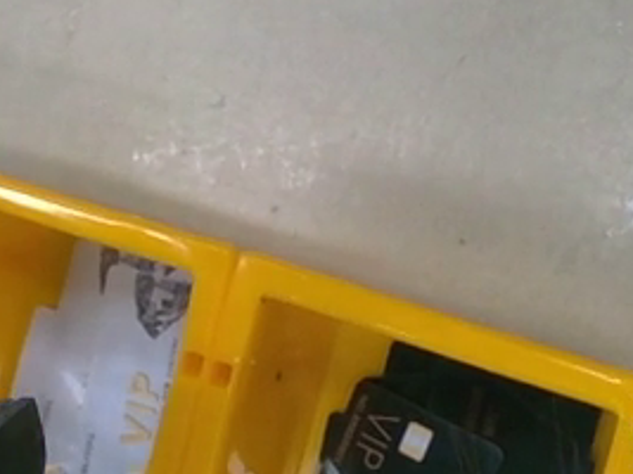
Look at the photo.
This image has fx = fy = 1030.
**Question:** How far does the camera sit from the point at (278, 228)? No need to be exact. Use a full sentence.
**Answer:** The point at (278, 228) sits 0.37 m from the camera.

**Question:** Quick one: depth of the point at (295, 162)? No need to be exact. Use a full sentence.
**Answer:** Seen from the camera, the point at (295, 162) lies at a depth of 0.37 m.

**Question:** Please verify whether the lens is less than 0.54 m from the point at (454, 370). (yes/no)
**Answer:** yes

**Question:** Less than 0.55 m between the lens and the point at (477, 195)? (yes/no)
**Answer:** yes

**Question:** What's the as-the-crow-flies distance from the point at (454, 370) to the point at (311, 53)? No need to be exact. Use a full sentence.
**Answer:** The actual distance between the point at (454, 370) and the point at (311, 53) is close to 0.12 m.

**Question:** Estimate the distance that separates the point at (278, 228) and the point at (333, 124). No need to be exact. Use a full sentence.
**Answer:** As the crow flies, the point at (278, 228) to the point at (333, 124) is 0.04 m.

